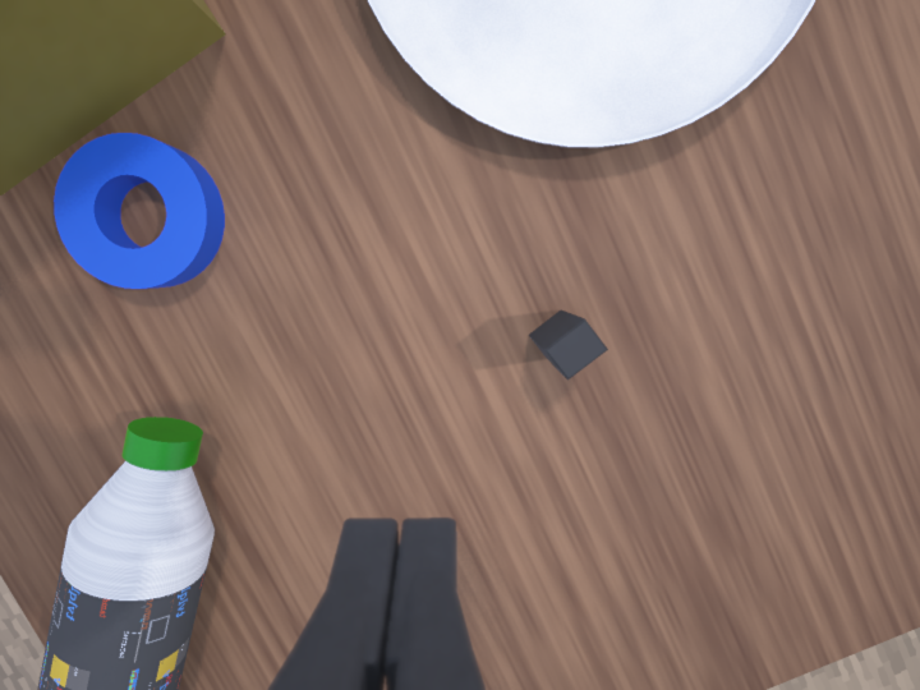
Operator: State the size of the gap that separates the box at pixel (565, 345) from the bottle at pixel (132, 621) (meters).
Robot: 0.155 m
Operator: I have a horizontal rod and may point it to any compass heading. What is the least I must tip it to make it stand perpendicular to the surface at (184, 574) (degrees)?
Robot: 25°
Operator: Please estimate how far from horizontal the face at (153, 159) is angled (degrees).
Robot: 0°
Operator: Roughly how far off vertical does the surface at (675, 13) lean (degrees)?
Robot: 90°
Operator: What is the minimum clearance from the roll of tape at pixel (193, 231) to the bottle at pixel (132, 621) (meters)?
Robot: 0.058 m
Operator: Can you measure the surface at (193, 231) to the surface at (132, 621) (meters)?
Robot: 0.167 m
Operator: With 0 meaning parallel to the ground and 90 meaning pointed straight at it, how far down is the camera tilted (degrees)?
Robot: 83°
